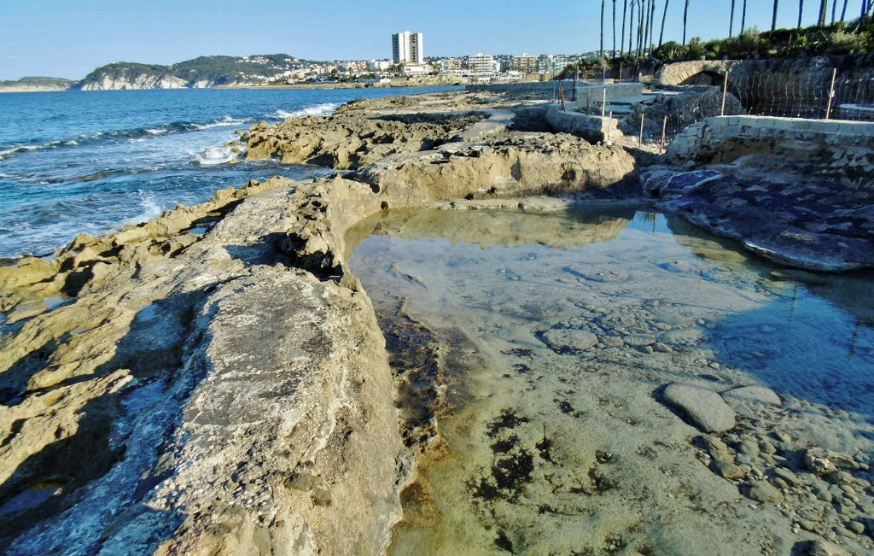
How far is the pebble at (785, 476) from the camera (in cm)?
380.9
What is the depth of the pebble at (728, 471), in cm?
388.7
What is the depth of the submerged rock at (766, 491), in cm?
366.2
